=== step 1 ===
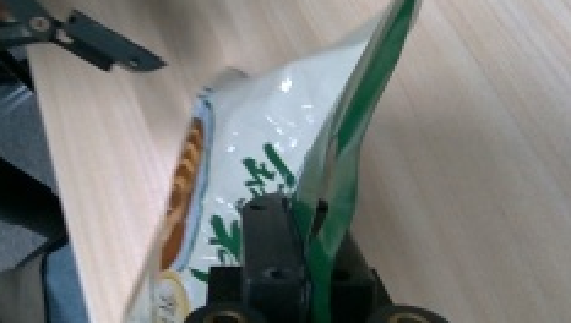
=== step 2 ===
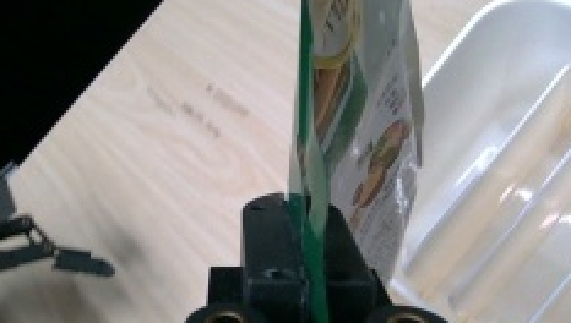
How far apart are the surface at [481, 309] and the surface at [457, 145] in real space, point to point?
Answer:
approximately 0.094 meters
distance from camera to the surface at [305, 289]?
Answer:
approximately 0.079 meters
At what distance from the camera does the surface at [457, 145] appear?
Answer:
approximately 0.322 meters
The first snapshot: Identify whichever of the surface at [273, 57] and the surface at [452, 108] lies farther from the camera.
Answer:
the surface at [273, 57]
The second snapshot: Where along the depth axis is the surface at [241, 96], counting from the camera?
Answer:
approximately 0.413 meters
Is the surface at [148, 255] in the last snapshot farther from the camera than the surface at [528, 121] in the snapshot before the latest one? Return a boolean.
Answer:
true
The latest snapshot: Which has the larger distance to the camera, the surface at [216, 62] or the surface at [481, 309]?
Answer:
the surface at [216, 62]
